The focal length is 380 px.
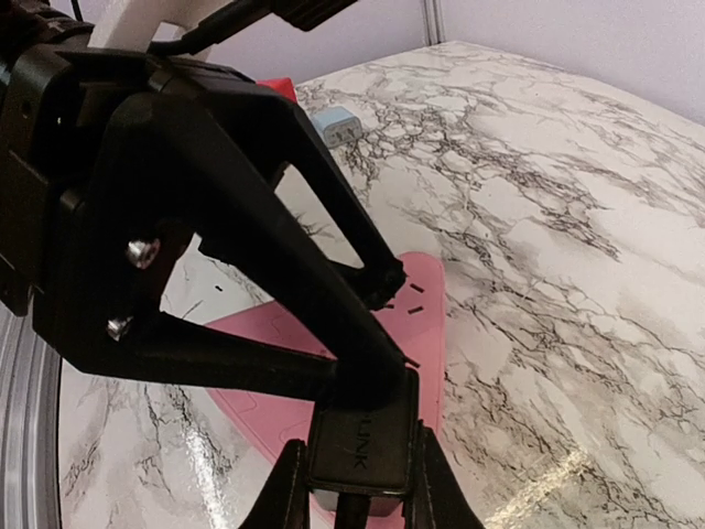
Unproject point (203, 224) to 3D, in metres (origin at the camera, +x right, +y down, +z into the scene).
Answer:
(-0.024, -0.006, 0.062)

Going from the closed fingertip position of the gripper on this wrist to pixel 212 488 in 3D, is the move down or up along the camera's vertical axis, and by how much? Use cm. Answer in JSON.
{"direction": "down", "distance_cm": 6.0}

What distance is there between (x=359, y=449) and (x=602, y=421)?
0.447ft

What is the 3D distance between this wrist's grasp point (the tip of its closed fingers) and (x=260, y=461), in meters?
0.095

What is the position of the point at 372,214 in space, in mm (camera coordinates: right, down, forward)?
(22, -36, 286)

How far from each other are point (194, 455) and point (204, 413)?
2.5 cm

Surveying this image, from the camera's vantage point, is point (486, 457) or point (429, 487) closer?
point (429, 487)

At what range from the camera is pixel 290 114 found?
12.1cm

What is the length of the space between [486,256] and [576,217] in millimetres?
83

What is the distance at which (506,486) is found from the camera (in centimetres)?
13.4

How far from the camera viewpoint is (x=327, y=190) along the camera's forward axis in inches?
5.09

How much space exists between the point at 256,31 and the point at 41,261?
0.660 m

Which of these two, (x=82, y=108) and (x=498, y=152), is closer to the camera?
(x=82, y=108)

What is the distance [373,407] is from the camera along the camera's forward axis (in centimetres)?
8.8

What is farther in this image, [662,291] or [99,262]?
[662,291]

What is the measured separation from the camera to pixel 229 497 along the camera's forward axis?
15.3 cm

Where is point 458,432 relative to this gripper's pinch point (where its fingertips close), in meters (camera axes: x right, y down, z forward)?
(0.052, 0.026, 0.064)

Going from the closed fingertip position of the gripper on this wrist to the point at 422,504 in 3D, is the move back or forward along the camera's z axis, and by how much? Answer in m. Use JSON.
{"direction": "back", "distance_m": 0.025}

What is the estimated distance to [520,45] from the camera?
0.535 meters

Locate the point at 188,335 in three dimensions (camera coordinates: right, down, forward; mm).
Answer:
(-36, 17, 83)

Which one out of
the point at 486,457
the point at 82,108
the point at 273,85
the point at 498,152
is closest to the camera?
the point at 82,108

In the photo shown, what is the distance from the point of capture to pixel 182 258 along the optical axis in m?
0.297

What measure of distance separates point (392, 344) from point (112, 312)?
0.208 feet

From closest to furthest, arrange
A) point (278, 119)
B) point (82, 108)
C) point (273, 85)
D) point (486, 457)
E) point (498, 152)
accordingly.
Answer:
point (82, 108)
point (278, 119)
point (486, 457)
point (498, 152)
point (273, 85)

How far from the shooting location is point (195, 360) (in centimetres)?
7.9

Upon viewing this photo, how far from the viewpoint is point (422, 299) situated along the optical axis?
0.184 m

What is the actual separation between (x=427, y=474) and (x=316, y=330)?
0.041 meters
